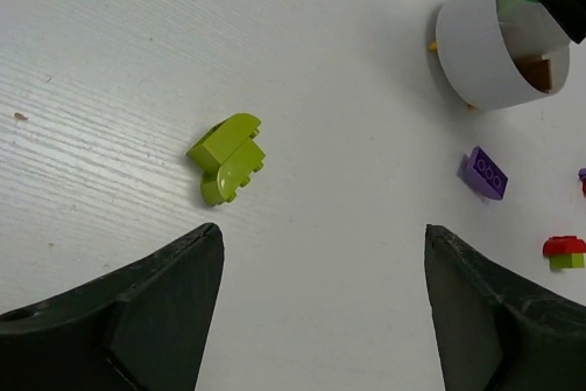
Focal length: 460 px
(1) Compared with the left side of the image, does the right side show less or more of the purple brick seen at (482,175)?
[1] less
[2] more
Solution: [2]
(2) To slide the purple brick seen at (482,175) to the horizontal centre of the photo, which way should it move, right or left?
[1] right
[2] left
Solution: [2]
(3) Suppose the purple brick seen at (482,175) and the green lego seen at (226,154) traded spots. Would the purple brick seen at (482,175) then be farther from the camera than the green lego seen at (226,154)?
[1] no
[2] yes
Solution: [1]
(4) First claim: the purple brick seen at (482,175) is nearer the camera than the green lego seen at (226,154). Second claim: the green lego seen at (226,154) is nearer the camera than the purple brick seen at (482,175). Which is false, the first claim or the second claim?
[1] the second claim
[2] the first claim
Solution: [2]
